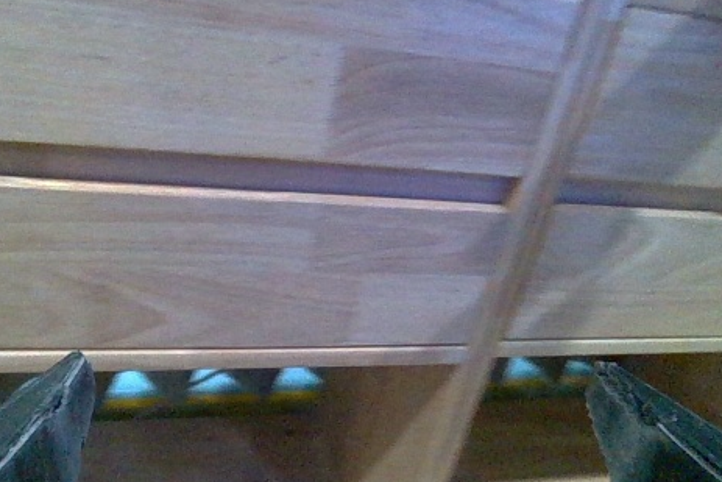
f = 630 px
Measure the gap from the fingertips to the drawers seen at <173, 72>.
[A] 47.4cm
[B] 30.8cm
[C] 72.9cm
B
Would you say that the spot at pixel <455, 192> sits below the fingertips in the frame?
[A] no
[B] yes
A
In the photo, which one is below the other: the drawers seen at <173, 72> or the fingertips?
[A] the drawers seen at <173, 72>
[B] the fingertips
B
